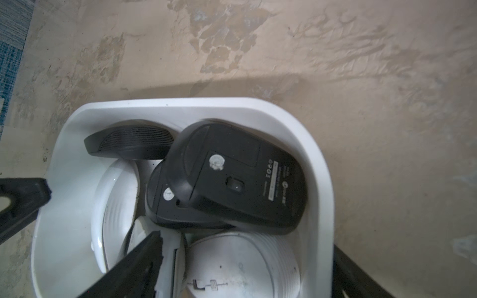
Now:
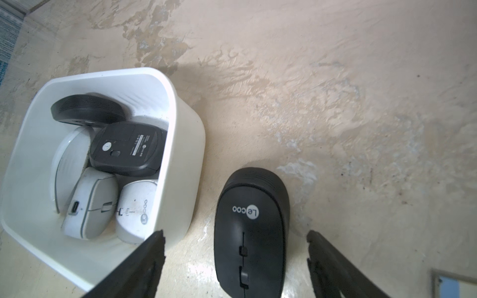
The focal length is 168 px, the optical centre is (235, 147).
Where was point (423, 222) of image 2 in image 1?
out of view
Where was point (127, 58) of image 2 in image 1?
[177, 34]
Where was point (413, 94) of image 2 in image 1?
out of view
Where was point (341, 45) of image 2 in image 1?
out of view
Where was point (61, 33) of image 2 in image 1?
[84, 10]
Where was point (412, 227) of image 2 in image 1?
out of view
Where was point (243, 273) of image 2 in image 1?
out of view
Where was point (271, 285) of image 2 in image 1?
out of view
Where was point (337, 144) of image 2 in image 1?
out of view
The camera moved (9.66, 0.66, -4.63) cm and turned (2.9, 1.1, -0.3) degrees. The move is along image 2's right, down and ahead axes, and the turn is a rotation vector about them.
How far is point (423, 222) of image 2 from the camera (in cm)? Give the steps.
Match in image 1: out of view, so can't triangulate
Depth by eye ≈ 11.2 cm
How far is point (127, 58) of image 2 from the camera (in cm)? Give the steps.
Match in image 1: (177, 34)
Lens distortion: small, but non-square pixels can throw off triangulation
Depth by eye ≈ 27.4 cm
